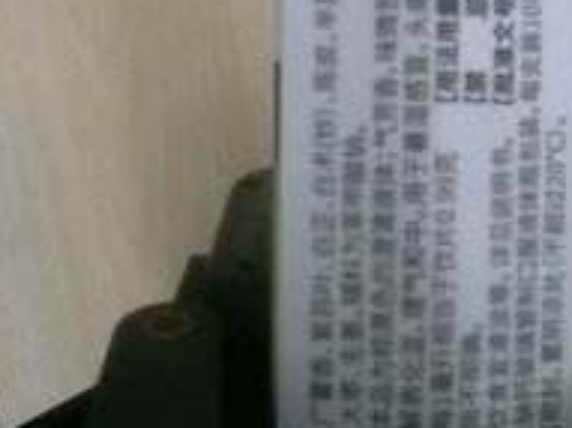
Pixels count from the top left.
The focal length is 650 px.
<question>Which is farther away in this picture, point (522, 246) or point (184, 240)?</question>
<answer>Point (184, 240) is the more distant one.</answer>
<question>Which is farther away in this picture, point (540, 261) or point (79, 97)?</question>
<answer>Point (79, 97) is the more distant one.</answer>
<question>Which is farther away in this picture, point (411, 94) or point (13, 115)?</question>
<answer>Point (13, 115) is the more distant one.</answer>
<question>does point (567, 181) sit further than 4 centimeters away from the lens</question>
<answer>yes</answer>
